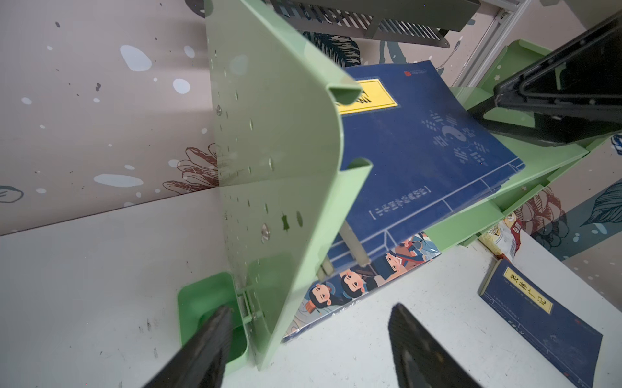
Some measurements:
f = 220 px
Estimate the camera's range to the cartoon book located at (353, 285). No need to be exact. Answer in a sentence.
The camera's distance to the cartoon book located at (353, 285) comes out to 0.24 metres.
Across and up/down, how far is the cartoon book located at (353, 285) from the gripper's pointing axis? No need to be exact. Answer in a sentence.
The in-plane displacement from the gripper axis to the cartoon book located at (353, 285) amounts to 0.05 metres right and 0.11 metres down.
